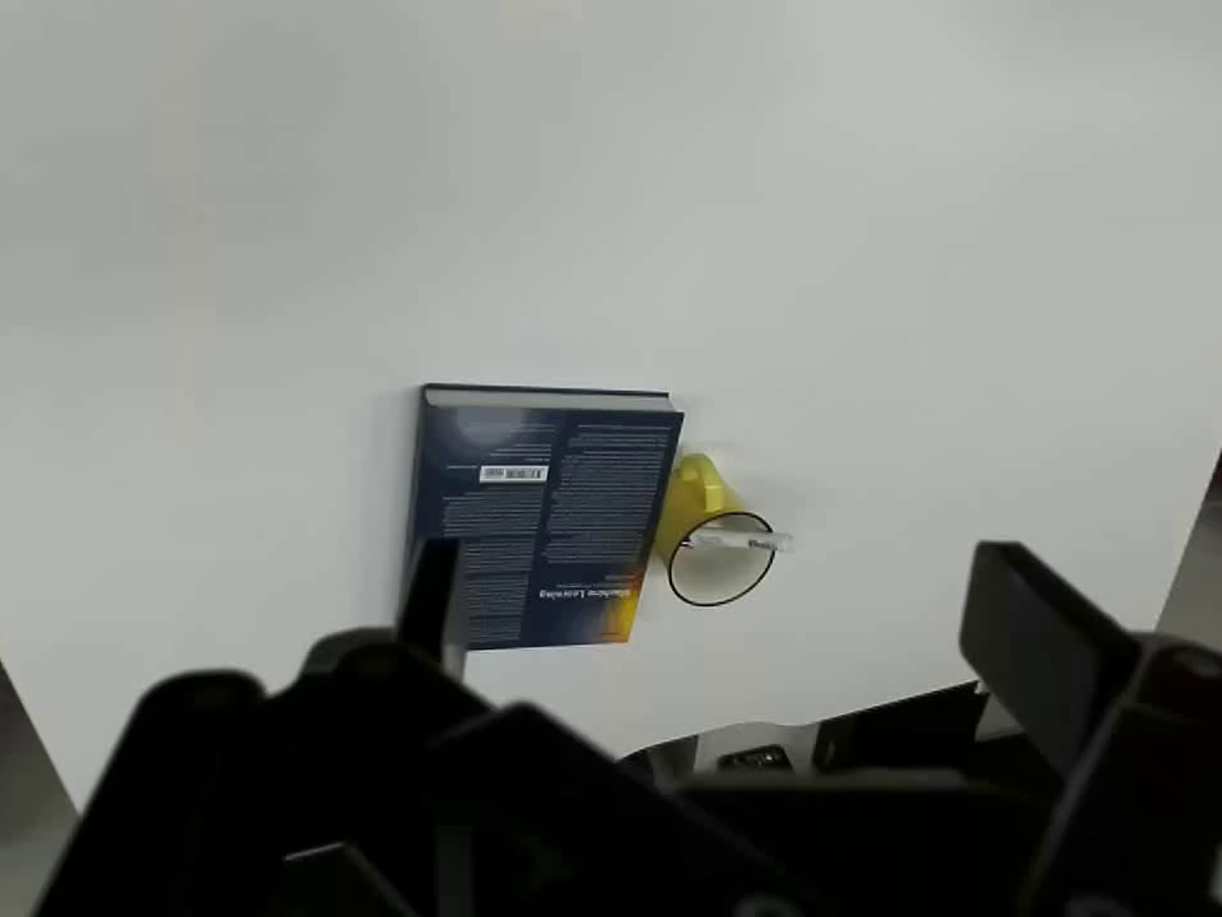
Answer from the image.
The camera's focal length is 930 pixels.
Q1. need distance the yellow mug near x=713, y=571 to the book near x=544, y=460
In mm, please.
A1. The actual distance between the yellow mug near x=713, y=571 and the book near x=544, y=460 is close to 203 millimeters.

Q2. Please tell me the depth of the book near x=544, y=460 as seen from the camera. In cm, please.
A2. The z-distance from the camera to the book near x=544, y=460 is 73.9 centimeters.

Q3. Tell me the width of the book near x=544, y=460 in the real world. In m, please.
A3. The width of the book near x=544, y=460 is 0.210 meters.

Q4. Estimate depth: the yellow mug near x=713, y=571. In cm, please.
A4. From where the picture was taken, the yellow mug near x=713, y=571 is about 83.3 centimeters away.

